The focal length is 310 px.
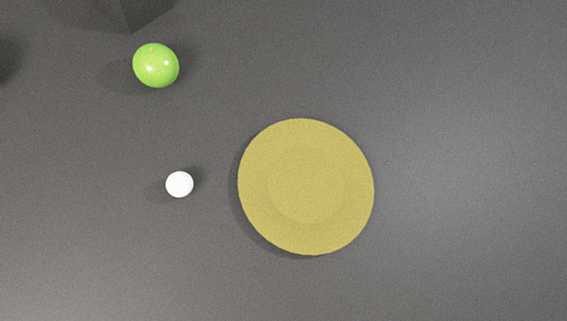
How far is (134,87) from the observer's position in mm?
540

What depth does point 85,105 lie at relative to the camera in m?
0.51

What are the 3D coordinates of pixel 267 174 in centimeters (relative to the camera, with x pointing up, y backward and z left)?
(-2.4, -52.9, 2.8)

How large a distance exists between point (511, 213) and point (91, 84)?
0.81 metres

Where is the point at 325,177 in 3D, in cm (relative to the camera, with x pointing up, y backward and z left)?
(-3.0, -55.0, -7.4)

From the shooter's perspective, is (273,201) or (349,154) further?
(349,154)

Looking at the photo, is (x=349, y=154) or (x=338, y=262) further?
(x=349, y=154)

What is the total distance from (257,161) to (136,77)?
10.22 inches

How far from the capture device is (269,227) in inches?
19.42

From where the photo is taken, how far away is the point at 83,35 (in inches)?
21.79

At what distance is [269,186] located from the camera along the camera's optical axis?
1.721 ft

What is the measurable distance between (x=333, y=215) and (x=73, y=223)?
0.40m

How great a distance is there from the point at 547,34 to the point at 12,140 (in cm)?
118.8

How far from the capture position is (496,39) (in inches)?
30.16

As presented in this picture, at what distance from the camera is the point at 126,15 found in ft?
1.74

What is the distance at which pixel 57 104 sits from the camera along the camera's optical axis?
504 mm

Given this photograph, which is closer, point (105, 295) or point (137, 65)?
point (105, 295)
